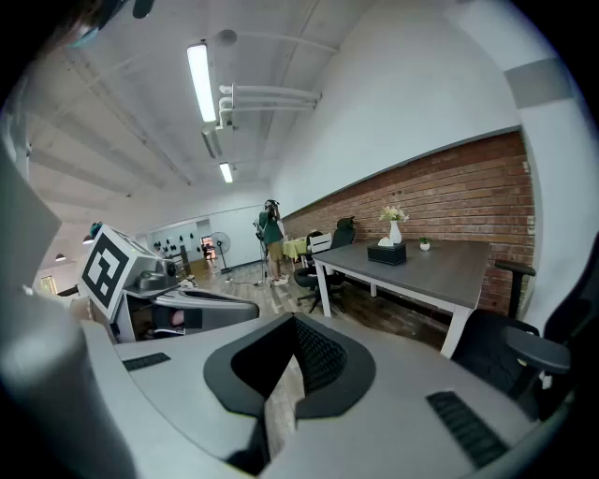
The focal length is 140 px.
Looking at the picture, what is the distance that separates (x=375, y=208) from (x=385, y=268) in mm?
977

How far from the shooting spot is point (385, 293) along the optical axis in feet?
4.861

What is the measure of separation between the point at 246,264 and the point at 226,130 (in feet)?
12.789

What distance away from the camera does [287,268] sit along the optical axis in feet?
11.796

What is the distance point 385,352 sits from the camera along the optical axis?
0.050 meters

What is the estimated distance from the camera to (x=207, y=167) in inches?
132.96

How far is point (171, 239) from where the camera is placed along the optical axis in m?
4.023

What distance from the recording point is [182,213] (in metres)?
3.966

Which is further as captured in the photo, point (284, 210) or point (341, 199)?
point (284, 210)

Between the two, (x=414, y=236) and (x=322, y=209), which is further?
(x=322, y=209)

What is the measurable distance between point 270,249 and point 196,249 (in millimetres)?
3499

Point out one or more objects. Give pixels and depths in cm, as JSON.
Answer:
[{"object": "tissue box", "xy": [386, 254], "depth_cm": 71.8}]

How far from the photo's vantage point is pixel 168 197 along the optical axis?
372.9cm

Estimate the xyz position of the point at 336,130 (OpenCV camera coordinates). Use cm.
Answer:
(47.1, -137.2, 143.2)

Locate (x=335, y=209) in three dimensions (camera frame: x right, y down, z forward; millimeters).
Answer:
(577, -519, 2098)

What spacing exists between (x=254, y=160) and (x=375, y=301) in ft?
13.959

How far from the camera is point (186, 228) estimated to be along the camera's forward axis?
4194mm

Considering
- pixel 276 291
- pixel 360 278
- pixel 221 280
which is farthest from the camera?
pixel 221 280
